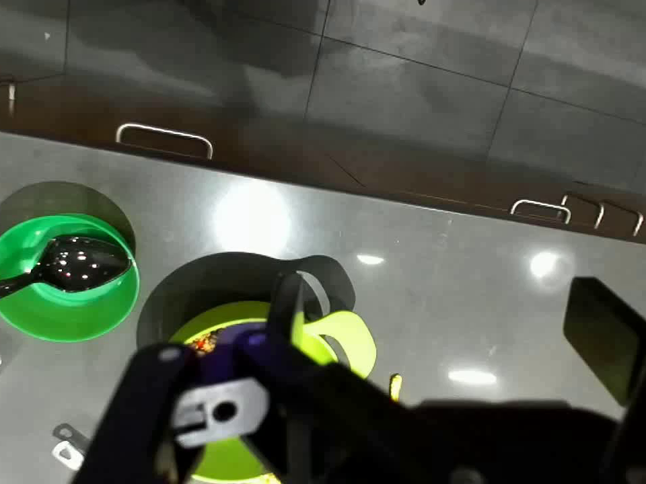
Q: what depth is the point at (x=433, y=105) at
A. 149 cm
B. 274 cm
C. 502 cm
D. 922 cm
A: A. 149 cm
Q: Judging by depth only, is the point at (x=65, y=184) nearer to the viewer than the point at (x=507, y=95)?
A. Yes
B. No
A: A. Yes
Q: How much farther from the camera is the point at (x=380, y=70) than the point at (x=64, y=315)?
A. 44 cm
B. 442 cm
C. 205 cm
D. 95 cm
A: D. 95 cm
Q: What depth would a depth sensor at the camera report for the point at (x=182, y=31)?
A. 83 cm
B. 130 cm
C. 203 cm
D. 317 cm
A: B. 130 cm
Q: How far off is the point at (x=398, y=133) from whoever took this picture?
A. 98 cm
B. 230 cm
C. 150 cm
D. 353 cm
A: C. 150 cm
